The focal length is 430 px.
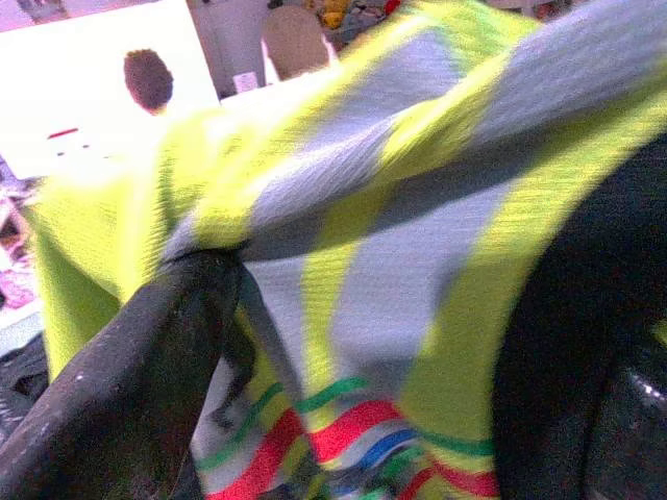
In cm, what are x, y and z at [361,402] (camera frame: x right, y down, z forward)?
(0.6, 3.9, 10.5)

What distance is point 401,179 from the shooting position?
0.07 metres

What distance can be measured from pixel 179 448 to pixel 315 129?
6.1 centimetres

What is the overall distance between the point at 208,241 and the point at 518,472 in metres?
0.08

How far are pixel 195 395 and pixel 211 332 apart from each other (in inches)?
0.47

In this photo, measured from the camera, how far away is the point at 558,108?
0.196 feet

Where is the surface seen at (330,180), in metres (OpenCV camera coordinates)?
(-0.001, -0.012, 0.071)

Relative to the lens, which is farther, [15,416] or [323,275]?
[15,416]

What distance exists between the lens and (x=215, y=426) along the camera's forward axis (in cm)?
10.9

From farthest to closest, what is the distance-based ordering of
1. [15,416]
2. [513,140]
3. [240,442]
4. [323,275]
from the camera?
[15,416] → [240,442] → [323,275] → [513,140]

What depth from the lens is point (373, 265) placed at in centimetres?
8.0

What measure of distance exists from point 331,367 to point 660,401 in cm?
6.1

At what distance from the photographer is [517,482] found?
3.20 inches

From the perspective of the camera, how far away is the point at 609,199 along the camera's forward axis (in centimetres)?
6.4

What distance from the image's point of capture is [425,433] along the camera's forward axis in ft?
0.29

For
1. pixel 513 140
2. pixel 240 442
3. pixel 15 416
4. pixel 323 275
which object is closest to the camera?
pixel 513 140

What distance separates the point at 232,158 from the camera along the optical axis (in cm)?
8.6

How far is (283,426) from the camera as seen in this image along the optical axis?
0.12 m

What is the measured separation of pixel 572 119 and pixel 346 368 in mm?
67

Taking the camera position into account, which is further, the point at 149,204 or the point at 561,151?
the point at 149,204

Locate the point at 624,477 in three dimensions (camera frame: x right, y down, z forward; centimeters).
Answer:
(4.9, 3.9, 7.1)

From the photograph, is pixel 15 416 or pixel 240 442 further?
pixel 15 416

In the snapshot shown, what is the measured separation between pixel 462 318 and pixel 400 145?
0.108ft
